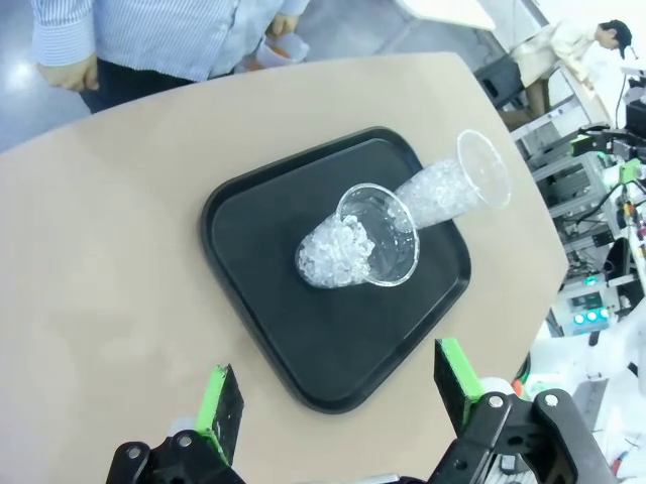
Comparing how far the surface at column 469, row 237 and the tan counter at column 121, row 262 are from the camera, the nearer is the tan counter at column 121, row 262.
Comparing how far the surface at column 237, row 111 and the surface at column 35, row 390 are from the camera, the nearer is the surface at column 35, row 390.
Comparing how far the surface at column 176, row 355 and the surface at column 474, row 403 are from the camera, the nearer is the surface at column 474, row 403.
